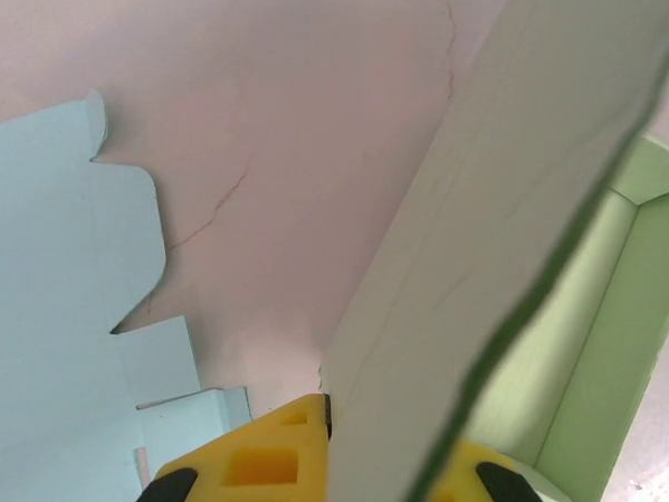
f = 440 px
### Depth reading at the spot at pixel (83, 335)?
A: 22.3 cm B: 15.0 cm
A

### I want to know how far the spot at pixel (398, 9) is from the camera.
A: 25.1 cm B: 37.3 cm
A

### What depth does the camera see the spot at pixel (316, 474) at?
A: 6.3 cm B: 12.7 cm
A

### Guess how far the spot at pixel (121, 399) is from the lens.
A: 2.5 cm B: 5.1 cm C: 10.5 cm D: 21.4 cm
D

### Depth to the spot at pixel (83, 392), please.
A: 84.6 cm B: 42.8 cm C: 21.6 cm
C

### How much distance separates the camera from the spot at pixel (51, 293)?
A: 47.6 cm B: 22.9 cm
B

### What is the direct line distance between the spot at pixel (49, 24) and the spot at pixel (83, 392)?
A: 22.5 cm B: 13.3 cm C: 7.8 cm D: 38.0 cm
A

